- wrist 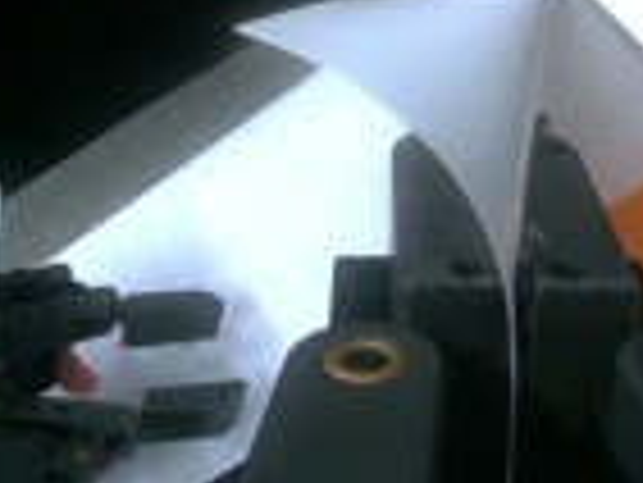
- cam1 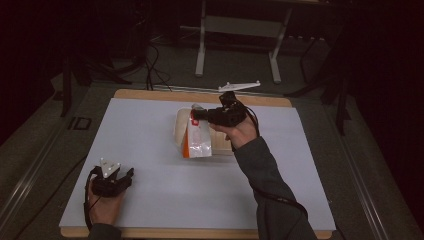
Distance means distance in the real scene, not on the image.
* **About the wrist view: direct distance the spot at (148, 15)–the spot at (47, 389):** 84.5 cm
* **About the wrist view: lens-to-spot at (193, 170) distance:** 51.9 cm
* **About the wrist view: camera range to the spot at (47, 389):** 41.5 cm
